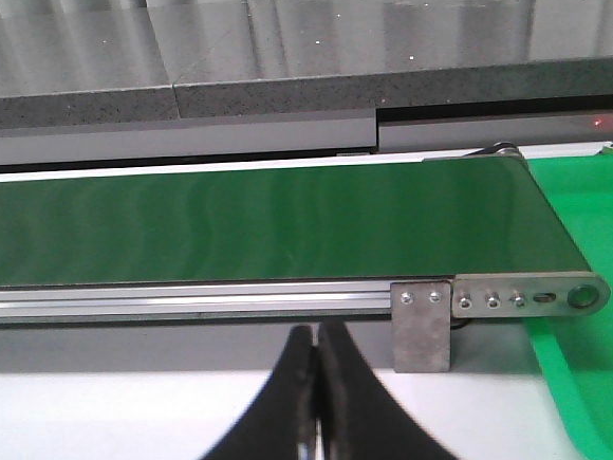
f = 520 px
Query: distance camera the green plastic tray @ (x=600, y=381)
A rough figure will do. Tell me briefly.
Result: From where the picture was taken, the green plastic tray @ (x=600, y=381) is about 11 inches away.
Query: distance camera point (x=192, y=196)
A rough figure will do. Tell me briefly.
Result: From where the picture was taken, point (x=192, y=196) is about 16 inches away.
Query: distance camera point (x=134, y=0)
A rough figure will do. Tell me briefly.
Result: From where the picture was taken, point (x=134, y=0) is about 40 inches away.
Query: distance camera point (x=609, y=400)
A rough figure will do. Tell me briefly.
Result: From where the picture was taken, point (x=609, y=400) is about 11 inches away.
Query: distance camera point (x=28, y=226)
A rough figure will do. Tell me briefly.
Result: From where the picture was taken, point (x=28, y=226) is about 15 inches away.
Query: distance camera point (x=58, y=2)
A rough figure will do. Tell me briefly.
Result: From where the picture was taken, point (x=58, y=2) is about 40 inches away.
